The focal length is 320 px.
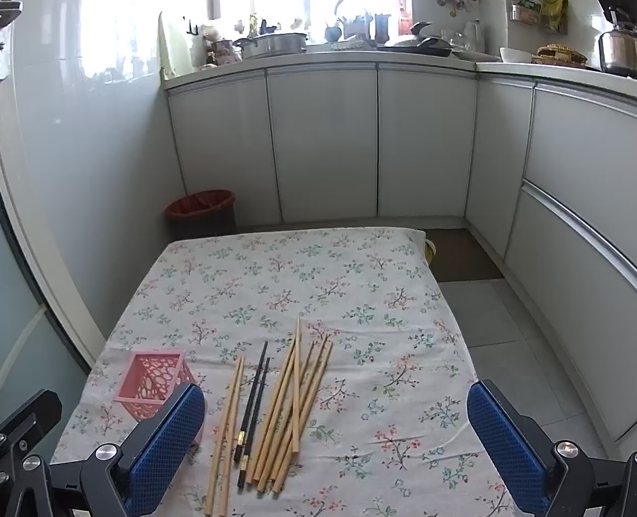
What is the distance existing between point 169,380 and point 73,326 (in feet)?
0.897

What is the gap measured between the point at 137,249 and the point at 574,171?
123.8 cm

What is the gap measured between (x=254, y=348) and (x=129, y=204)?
0.680m

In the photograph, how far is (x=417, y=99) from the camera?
3.435ft

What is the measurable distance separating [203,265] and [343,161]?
0.741 meters

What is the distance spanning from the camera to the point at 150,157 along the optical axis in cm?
95.2

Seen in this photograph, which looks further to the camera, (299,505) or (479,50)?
(479,50)

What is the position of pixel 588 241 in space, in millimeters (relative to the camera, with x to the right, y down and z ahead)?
(630, -62, 545)

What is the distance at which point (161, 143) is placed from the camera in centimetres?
102.3

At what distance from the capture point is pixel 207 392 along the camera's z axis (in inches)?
15.41

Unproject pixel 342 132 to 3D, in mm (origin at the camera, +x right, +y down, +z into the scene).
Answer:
(85, -477, 1127)

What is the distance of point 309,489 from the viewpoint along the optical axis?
0.880ft

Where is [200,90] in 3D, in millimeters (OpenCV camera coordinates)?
(-448, -648, 1023)

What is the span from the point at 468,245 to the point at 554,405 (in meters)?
0.789

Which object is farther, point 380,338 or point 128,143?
point 128,143

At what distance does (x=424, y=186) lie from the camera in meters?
1.237

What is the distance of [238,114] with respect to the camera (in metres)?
1.083

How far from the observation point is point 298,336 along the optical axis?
0.461 m

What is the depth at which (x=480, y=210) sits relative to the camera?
1.149 metres

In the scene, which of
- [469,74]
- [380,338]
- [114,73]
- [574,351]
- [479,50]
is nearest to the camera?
[380,338]

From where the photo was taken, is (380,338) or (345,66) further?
(345,66)

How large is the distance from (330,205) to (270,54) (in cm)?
66.4

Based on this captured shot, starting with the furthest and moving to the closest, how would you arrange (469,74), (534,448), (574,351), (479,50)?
(479,50)
(469,74)
(574,351)
(534,448)
